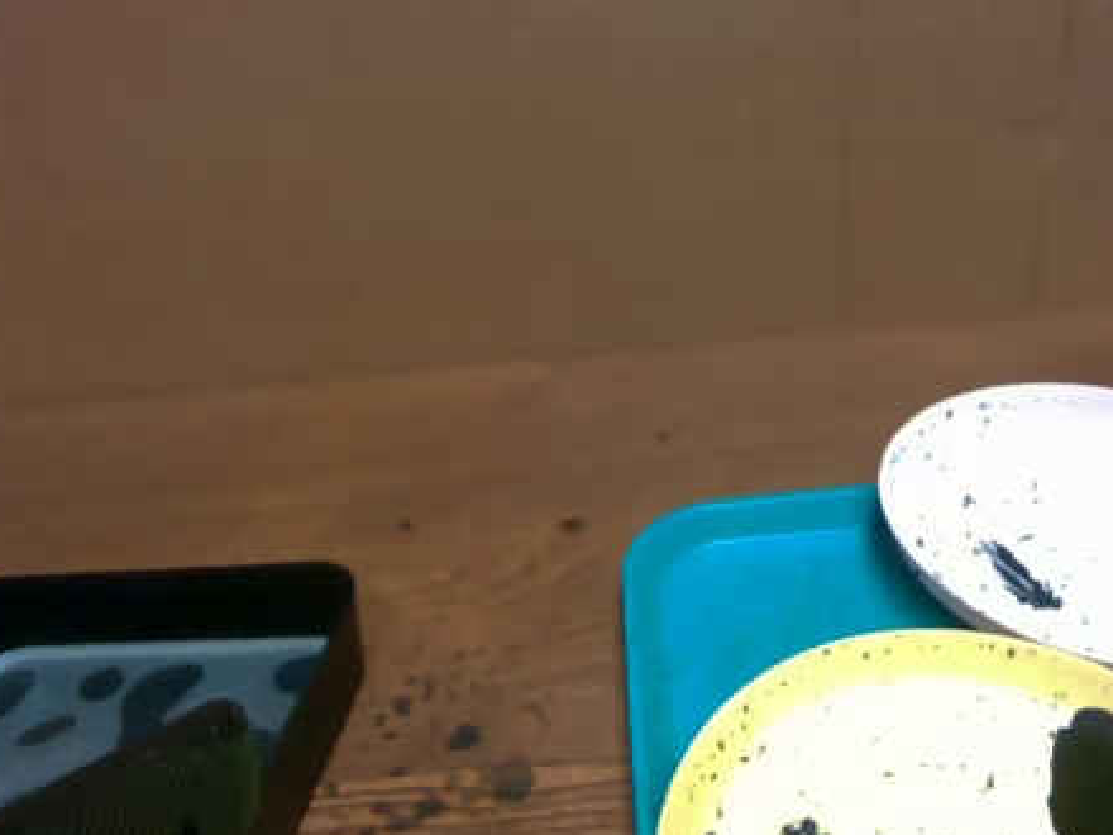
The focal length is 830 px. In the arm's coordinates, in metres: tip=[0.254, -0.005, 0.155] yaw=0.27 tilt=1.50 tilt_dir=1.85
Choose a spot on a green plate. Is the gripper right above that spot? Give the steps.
Green plate: at (954, 773)
Going straight down, the gripper lands: below the picture
Error right in the picture ≈ 0.090 m
Error up in the picture ≈ 0.118 m
Picture right, in the arm's axes = (cos(yaw), sin(yaw)) = (cos(0.27), sin(0.27)) = (0.964, 0.267)
Picture up, in the arm's axes = (-sin(yaw), cos(yaw)) = (-0.267, 0.964)
Move = error right × picture right + error up × picture up = 0.090 × (0.964, 0.267) + 0.118 × (-0.267, 0.964) = (0.055, 0.138) m
New position = tip + move = (0.254, -0.005) + (0.055, 0.138) = (0.309, 0.133) m
Length of the move = √(0.055² + 0.138²) = 0.149 m
Lined up (within 0.02 m)? 0.149 ≥ 0.02, so no
